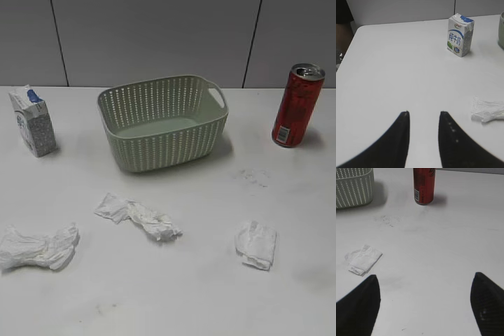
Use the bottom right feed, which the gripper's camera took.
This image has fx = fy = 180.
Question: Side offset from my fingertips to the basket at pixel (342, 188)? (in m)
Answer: Should be 0.189 m left.

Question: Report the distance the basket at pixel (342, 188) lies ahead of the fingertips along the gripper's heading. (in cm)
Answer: 35.8 cm or so.

